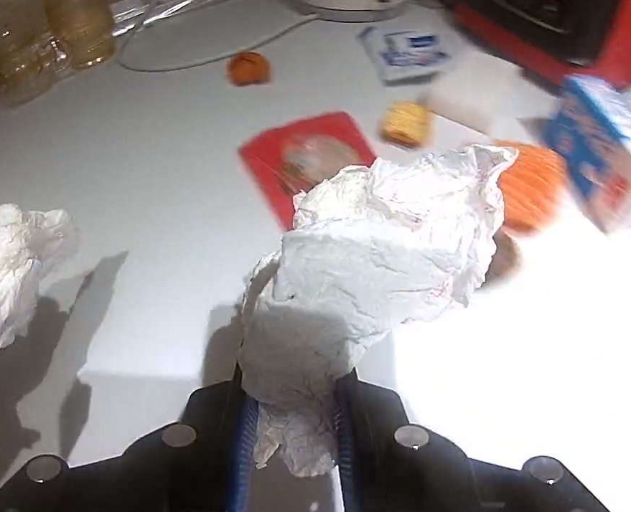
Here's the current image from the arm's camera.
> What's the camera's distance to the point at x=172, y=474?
7.0 cm
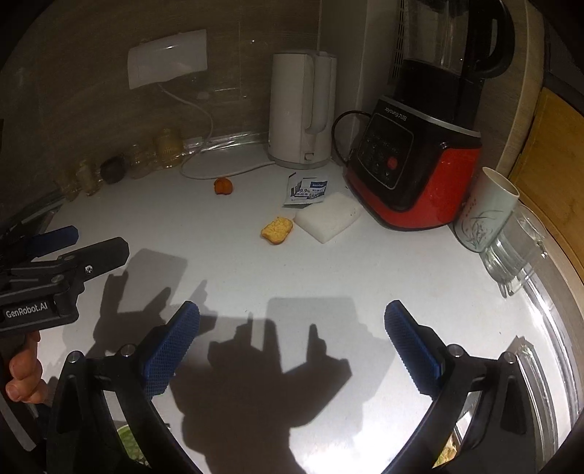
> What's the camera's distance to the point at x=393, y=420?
15.3 cm
